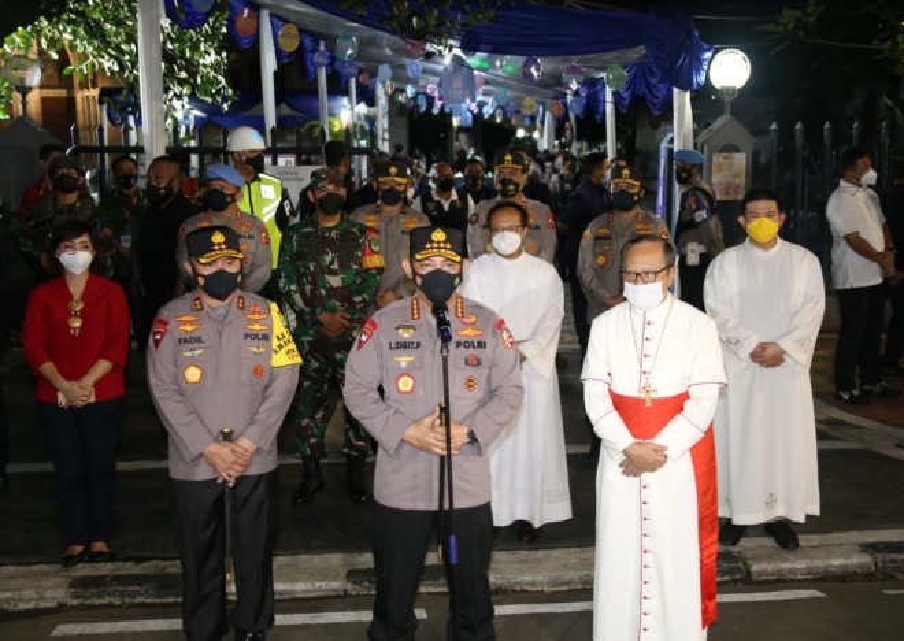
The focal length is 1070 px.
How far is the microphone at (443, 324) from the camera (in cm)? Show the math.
Edge pixels: (438, 305), (447, 343)
Physical size parallel to the image plane ≈ 16.4 cm
Size in the image = √((447 − 438)² + (343 − 305)²) = 39 px
Depth = focal length × physical size / size in the image = 1070 × 16.4 / 39 = 449.9 cm
